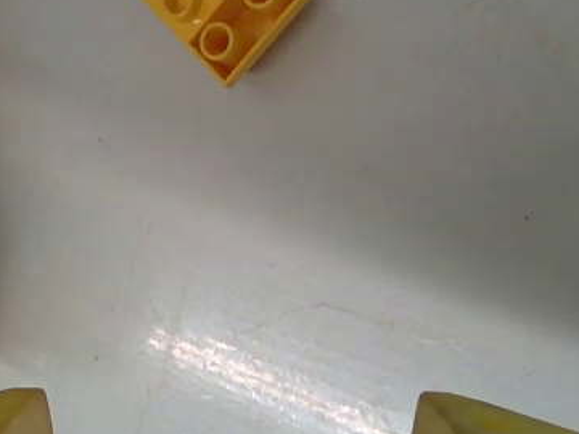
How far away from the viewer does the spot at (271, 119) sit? Roughly 17.3 cm.
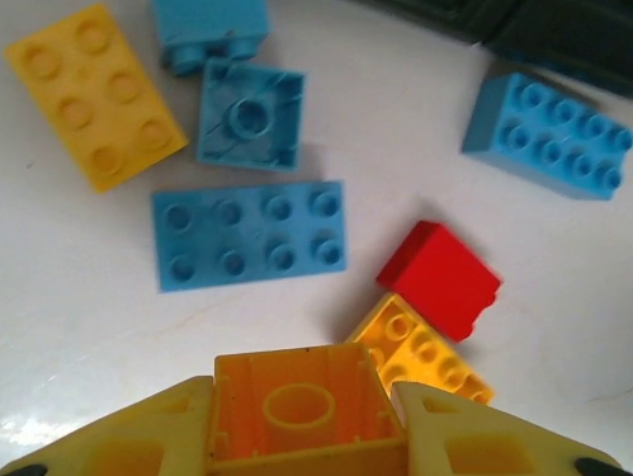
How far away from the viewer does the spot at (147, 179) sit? Roughly 16.8 cm.
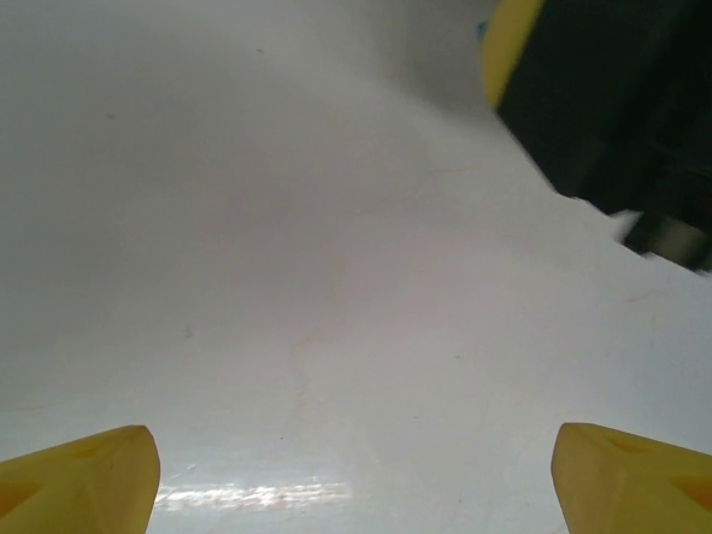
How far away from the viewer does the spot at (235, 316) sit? Roughly 16.6 cm.
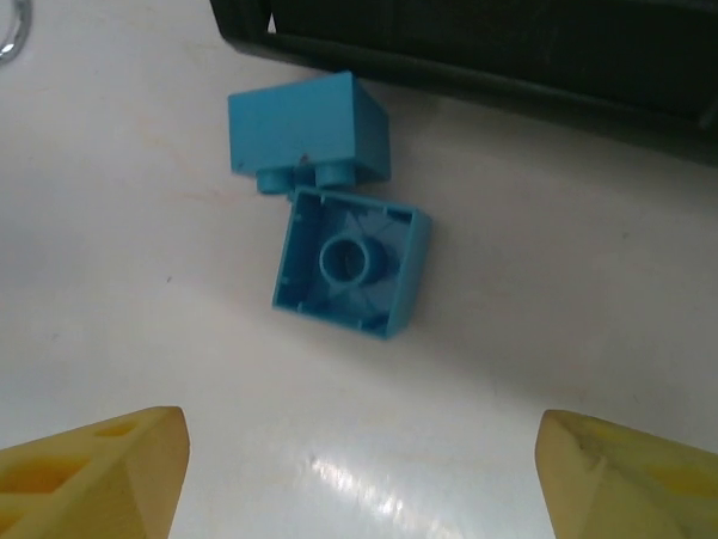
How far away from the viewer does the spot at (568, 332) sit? Roughly 11.8 cm.
